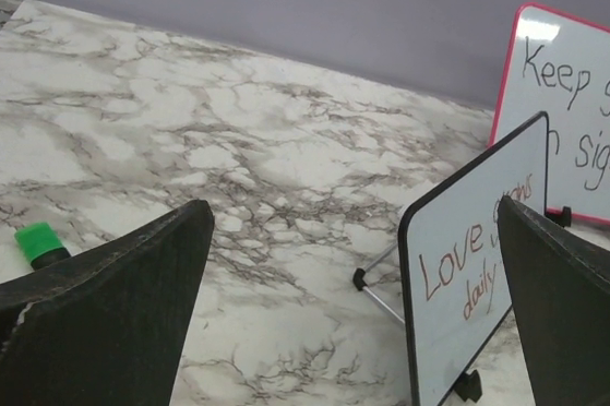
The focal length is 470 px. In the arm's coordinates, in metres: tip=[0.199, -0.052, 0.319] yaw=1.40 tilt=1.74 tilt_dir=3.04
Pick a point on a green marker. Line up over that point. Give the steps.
Green marker: at (43, 248)
Going straight down, the gripper lands: below the picture
Gap right in the picture ~ -0.174 m
Gap up in the picture ~ 0.150 m
Picture right, in the arm's axes = (cos(yaw), sin(yaw)) = (cos(1.40), sin(1.40)) = (0.170, 0.985)
Picture up, in the arm's axes = (-sin(yaw), cos(yaw)) = (-0.985, 0.170)
Move = gap right * picture right + gap up * picture up = -0.174 * (0.170, 0.985) + 0.150 * (-0.985, 0.170) = (-0.177, -0.146) m
Goal = tip + move = (0.199, -0.052) + (-0.177, -0.146) = (0.022, -0.198) m
Distance to move = sqrt((-0.177)**2 + (-0.146)**2) = 0.229 m
Lined up to begin with (within 0.02 m)? 0.229 >= 0.02, so no
